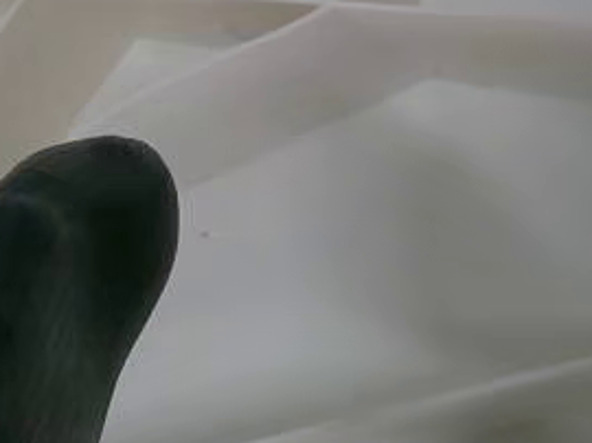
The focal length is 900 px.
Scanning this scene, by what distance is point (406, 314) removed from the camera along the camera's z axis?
0.15m

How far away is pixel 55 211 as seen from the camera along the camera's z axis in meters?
0.08

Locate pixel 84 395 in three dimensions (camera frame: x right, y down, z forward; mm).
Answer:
(-18, 15, 82)

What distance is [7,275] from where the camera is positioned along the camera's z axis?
0.228 ft

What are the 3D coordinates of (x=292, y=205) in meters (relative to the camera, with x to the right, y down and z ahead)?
(0.000, -0.003, 0.167)

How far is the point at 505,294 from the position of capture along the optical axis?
13.6 centimetres

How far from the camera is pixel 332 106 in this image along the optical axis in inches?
6.48

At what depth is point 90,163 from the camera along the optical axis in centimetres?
9.0

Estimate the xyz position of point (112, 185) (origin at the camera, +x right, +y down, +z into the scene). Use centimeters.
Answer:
(-1.8, -0.4, 8.8)

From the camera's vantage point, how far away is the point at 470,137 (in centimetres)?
14.9

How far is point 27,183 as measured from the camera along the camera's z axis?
8.2cm

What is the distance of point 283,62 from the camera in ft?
0.53
